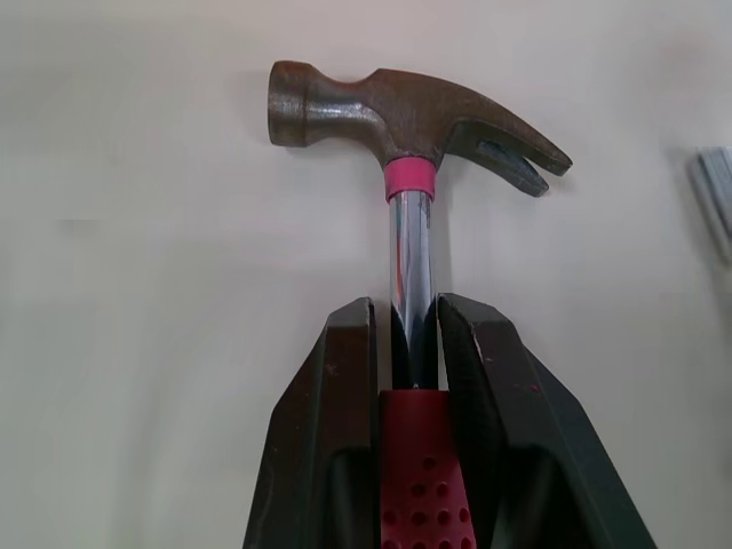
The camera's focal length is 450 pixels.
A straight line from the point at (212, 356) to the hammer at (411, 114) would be 0.070 m long.
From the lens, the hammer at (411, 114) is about 0.104 m away.
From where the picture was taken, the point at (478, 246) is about 0.110 m away.
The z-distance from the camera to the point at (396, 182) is 0.103 m.
